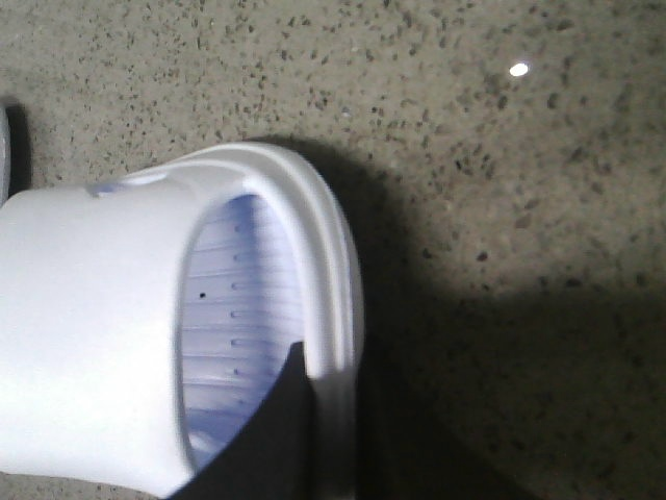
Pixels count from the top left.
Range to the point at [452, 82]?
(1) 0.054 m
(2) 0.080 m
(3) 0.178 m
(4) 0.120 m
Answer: 4
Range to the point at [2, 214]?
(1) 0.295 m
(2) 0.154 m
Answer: 2
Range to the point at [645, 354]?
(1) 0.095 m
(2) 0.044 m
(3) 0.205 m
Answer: 1
